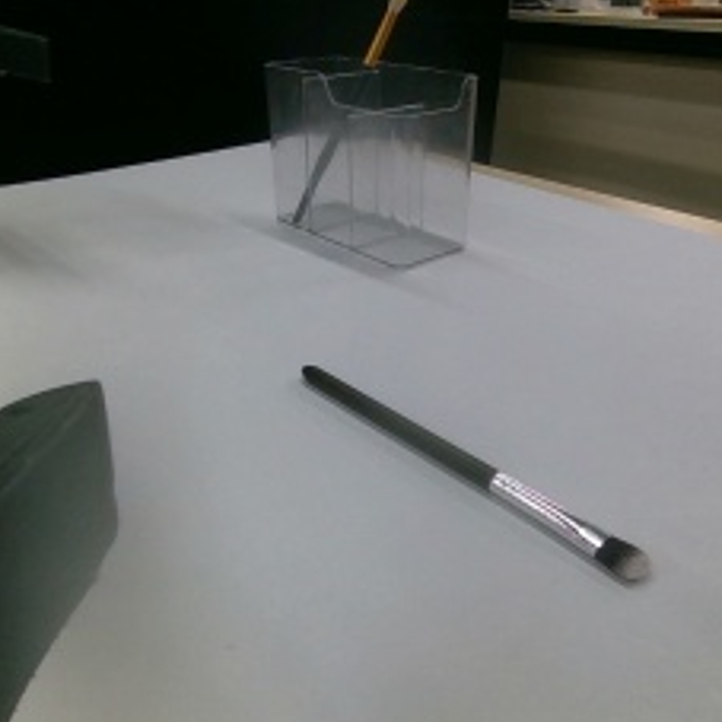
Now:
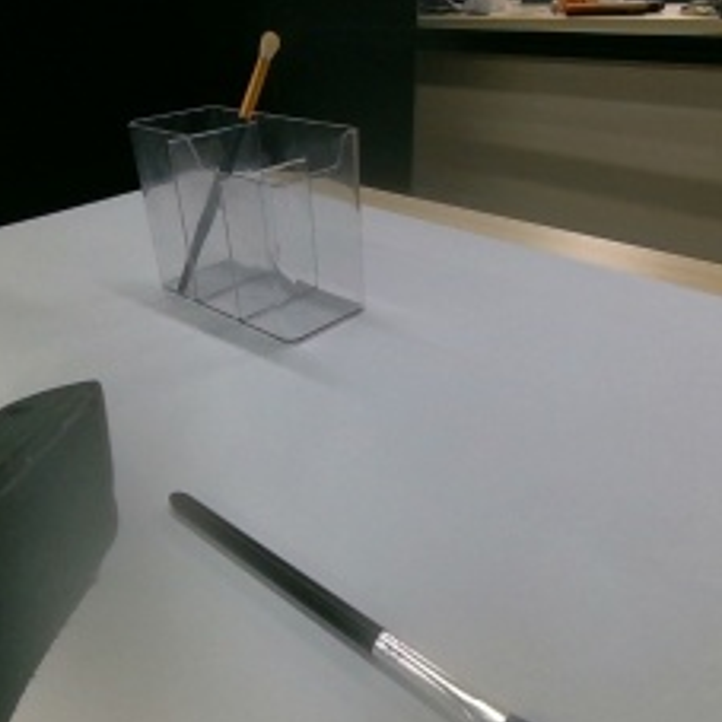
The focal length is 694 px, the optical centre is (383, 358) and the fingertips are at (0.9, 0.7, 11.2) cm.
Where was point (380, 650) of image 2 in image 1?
[496, 486]
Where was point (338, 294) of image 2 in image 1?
[441, 234]
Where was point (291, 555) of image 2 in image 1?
[412, 415]
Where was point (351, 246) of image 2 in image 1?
[457, 189]
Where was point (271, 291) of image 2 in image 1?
[379, 228]
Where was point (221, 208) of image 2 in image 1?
[344, 143]
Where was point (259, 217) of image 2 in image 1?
[374, 157]
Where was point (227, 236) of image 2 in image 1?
[342, 177]
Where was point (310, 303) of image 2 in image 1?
[415, 240]
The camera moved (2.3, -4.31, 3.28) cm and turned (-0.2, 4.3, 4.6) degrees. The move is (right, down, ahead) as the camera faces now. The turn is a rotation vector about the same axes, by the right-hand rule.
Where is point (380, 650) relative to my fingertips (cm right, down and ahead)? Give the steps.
Same point in image 1: (496, 486)
Lens distortion: small
Corrected for the turn = (496, 486) rotated by (0.2, -4.3, -4.6) degrees = (453, 475)
Disparity in y = 475 - 650 = -175 px
Pixels from centre = 475 - 358 = 117 px
Depth = (focal length * move down - pixels from centre * move ahead) / disparity = (694 * (-4.31) - 117 * 3.28) / (-175) = (-2991.14 - 383.76) / (-175) = -3374.9 / (-175) = 19.3 cm
Right of the camera = (x - centre x) * depth / focal length = (380 - 383) * 19.3 / 694 = -0.1 cm
Down from the camera = (y - centre y) * depth / focal length = (650 - 358) * 19.3 / 694 = 8.1 cm
Offset = (right, down, depth) - fingertips = (-0.1, 8.1, 19.3) - (0.9, 0.7, 11.2) = (-1.0, 7.4, 8.1) cm
Is that point where the fingertips would close? no
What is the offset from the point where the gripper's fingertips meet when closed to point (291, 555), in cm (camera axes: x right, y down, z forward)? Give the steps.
Same point in image 1: (412, 415)
Lens distortion: small
Corrected for the turn = (412, 415) rotated by (0.2, -4.3, -4.6) degrees = (364, 412)
Disparity in y = 412 - 555 = -143 px
Pixels from centre = 412 - 358 = 54 px
Depth = (focal length * move down - pixels from centre * move ahead) / disparity = (694 * (-4.31) - 54 * 3.28) / (-143) = (-2991.14 - 177.12) / (-143) = -3168.26 / (-143) = 22.2 cm
Right of the camera = (x - centre x) * depth / focal length = (291 - 383) * 22.2 / 694 = -2.9 cm
Down from the camera = (y - centre y) * depth / focal length = (555 - 358) * 22.2 / 694 = 6.3 cm
Offset = (right, down, depth) - fingertips = (-2.9, 6.3, 22.2) - (0.9, 0.7, 11.2) = (-3.8, 5.6, 11.0) cm
Is that point where the fingertips would close? no
